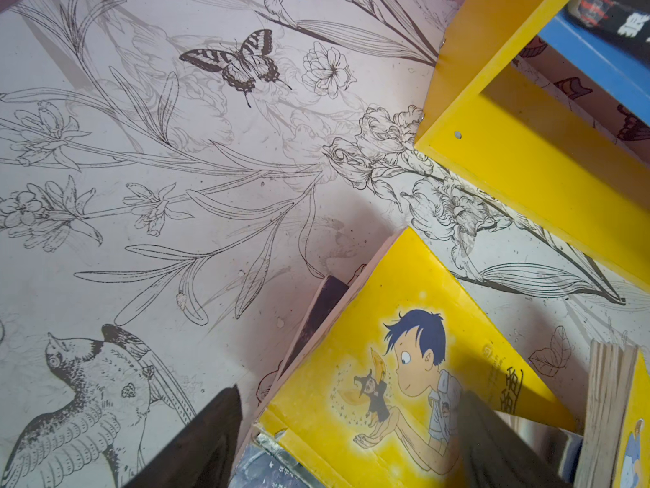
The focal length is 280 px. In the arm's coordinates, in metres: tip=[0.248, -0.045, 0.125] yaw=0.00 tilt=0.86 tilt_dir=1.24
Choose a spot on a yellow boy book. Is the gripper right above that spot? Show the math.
Yellow boy book: pixel (353, 348)
Spot straight below the gripper: (300, 386)
Offset right in the image ≈ 0.031 m
Offset up in the image ≈ 0.019 m
Image right, in the arm's axes = (cos(yaw), sin(yaw)) = (cos(0.00), sin(0.00)) = (1.000, 0.000)
Image up, in the arm's axes = (-sin(yaw), cos(yaw)) = (0.000, 1.000)
Move = offset right * image right + offset up * image up = 0.031 * (1.000, 0.000) + 0.019 * (0.000, 1.000) = (0.031, 0.019) m
New position = tip + move = (0.248, -0.045) + (0.031, 0.019) = (0.279, -0.026) m
Distance to move = sqrt(0.031^2 + 0.019^2) = 0.036 m
Lined up (within 0.02 m)? 0.036 >= 0.02, so no
